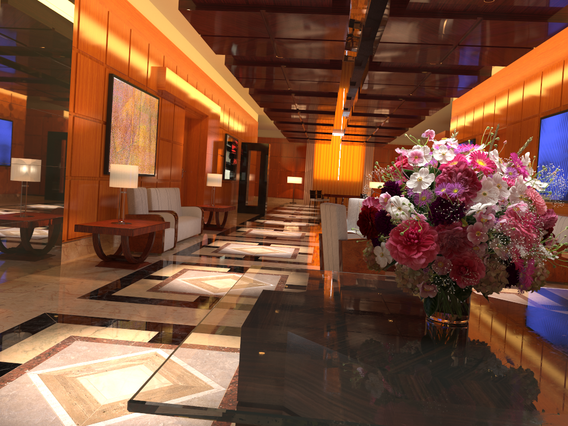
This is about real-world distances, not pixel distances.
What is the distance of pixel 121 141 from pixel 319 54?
11.2 feet

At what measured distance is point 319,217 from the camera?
17778 mm

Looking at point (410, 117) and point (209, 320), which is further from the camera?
point (410, 117)

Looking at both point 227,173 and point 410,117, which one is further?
point 227,173

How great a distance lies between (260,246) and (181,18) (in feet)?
15.0

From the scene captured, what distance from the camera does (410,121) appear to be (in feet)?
49.2

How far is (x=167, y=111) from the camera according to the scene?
970cm

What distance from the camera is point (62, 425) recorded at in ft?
7.42

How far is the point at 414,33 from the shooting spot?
6.60m

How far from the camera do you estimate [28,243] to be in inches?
208

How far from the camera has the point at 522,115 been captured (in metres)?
9.53

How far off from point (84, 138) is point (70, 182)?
24.8 inches

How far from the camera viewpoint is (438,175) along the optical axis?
5.26 ft

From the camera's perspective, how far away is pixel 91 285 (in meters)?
5.02

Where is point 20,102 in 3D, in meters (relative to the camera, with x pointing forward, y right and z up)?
(4.99, -2.68, 0.92)

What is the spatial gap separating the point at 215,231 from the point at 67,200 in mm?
4886

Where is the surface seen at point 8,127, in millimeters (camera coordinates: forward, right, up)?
(4828, -2711, 643)

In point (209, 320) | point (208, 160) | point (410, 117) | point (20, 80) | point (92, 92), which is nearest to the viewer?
point (209, 320)

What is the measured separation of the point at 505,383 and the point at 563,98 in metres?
8.08

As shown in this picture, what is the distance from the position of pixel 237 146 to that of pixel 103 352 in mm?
14297

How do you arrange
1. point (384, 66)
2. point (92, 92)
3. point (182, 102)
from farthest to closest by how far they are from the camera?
1. point (182, 102)
2. point (384, 66)
3. point (92, 92)

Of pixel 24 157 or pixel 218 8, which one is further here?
pixel 218 8

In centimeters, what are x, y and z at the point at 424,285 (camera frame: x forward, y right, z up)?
(149, 42, -28)
